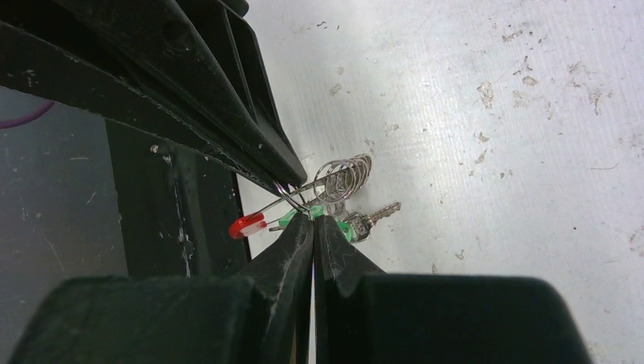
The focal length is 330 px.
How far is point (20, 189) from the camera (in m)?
0.376
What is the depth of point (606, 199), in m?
0.239
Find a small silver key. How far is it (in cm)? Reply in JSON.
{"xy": [361, 221], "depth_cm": 28.1}
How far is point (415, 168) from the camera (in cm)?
27.2
